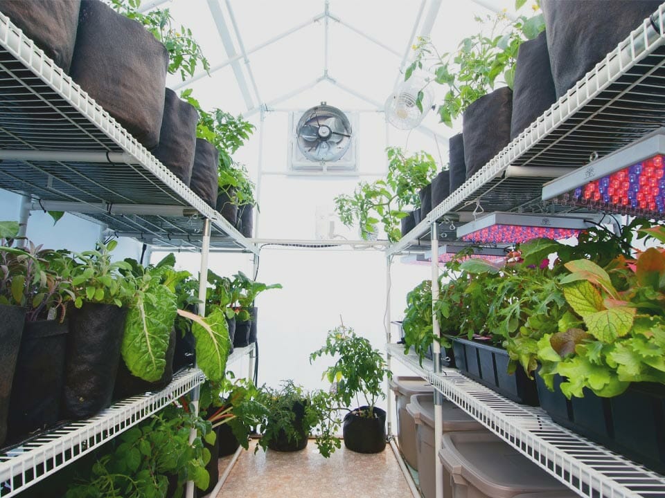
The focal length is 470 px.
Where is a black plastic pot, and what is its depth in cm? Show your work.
Position in the image: (38, 378)
Edge pixels: (20, 439), (49, 320)
Size in the image = √((49 − 20)² + (439 − 320)²) = 122 px
Physical size ≈ 20.5 cm
Distance from the camera = focal length × physical size ÷ size in the image = 470 × 20.5 ÷ 122 = 79.0 cm
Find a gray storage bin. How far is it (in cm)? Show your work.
Position in the image: (404, 416)
Edge pixels: (407, 463), (408, 375)
Size in the image = √((408 − 407)² + (463 − 375)²) = 88 px
Physical size ≈ 39.5 cm
Distance from the camera = focal length × physical size ÷ size in the image = 470 × 39.5 ÷ 88 = 211.0 cm
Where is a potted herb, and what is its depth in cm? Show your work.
Position in the image: (94, 326)
Edge pixels: (87, 416), (100, 243)
Size in the image = √((100 − 87)² + (416 − 243)²) = 173 px
Physical size ≈ 32.6 cm
Distance from the camera = focal length × physical size ÷ size in the image = 470 × 32.6 ÷ 173 = 88.6 cm
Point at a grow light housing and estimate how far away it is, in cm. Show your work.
Position in the image: (519, 228)
Edge pixels: (457, 231), (587, 224)
Size in the image = √((587 − 457)² + (231 − 224)²) = 130 px
Physical size ≈ 33.9 cm
Distance from the camera = focal length × physical size ÷ size in the image = 470 × 33.9 ÷ 130 = 122.6 cm
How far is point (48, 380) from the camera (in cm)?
79.3
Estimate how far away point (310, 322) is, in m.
2.855
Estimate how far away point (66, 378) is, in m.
0.844
